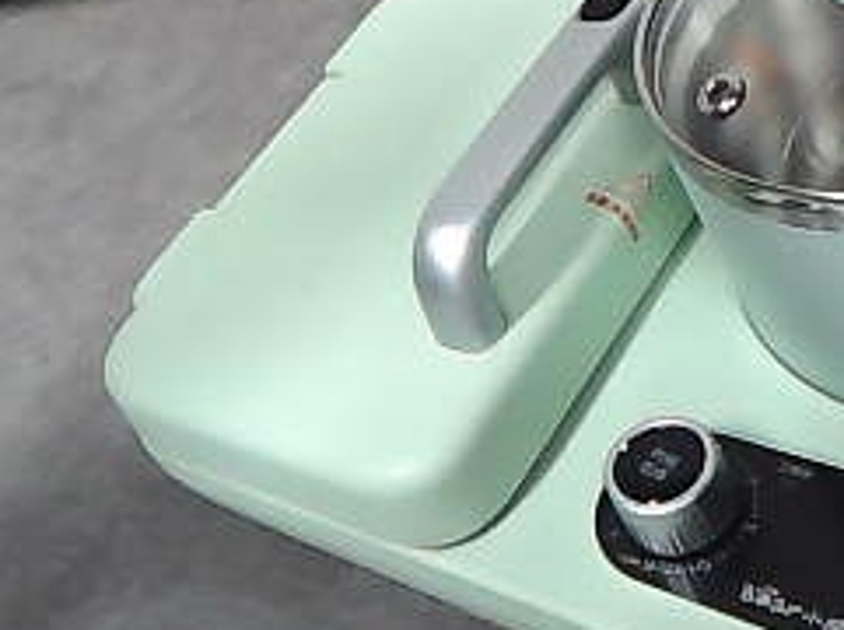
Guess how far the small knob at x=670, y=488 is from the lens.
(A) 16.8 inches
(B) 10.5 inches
A

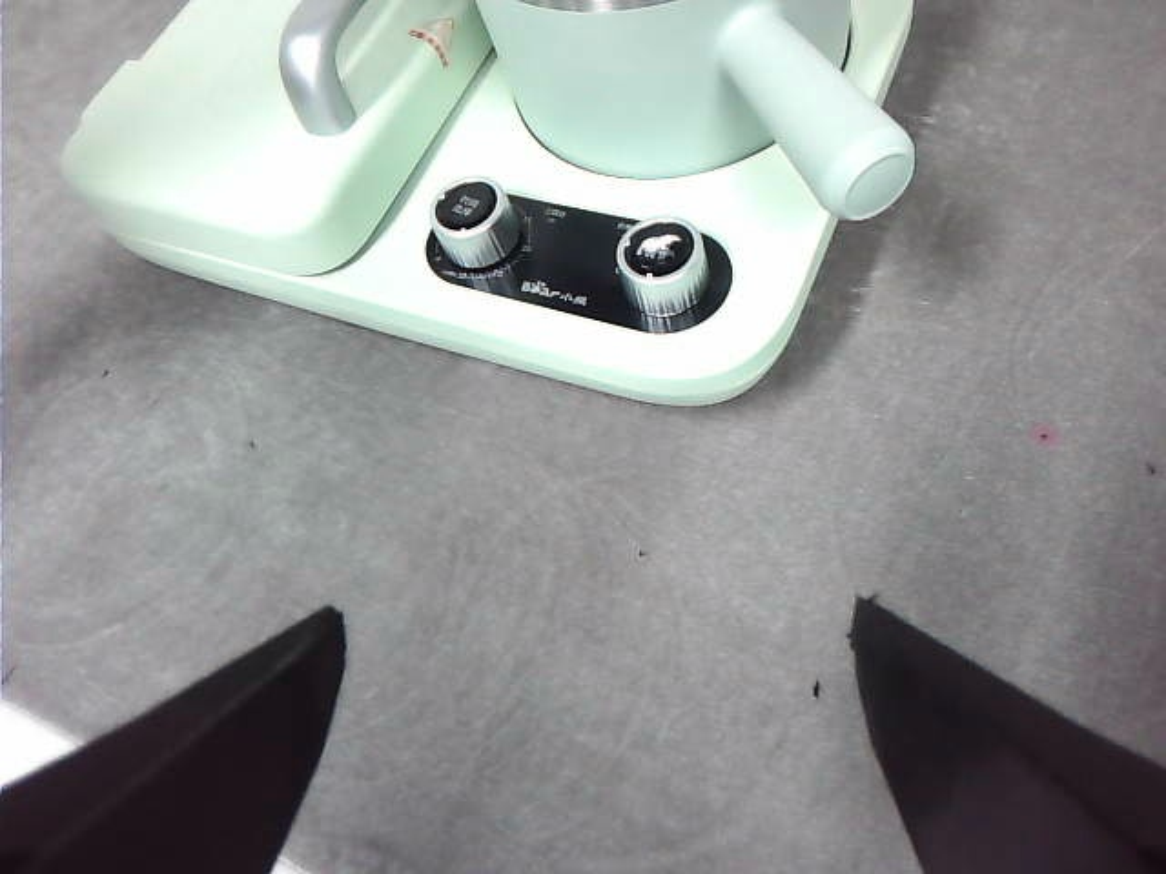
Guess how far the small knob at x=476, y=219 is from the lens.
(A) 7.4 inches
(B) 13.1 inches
B

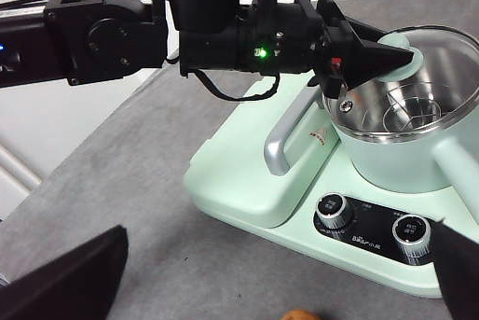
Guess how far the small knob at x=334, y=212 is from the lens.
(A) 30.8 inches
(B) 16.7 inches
B

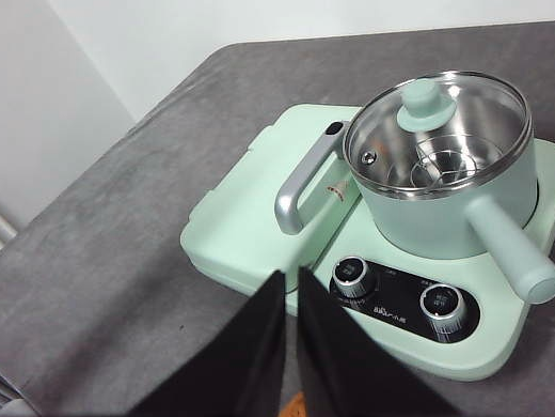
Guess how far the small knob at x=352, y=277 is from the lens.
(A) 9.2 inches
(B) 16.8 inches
B

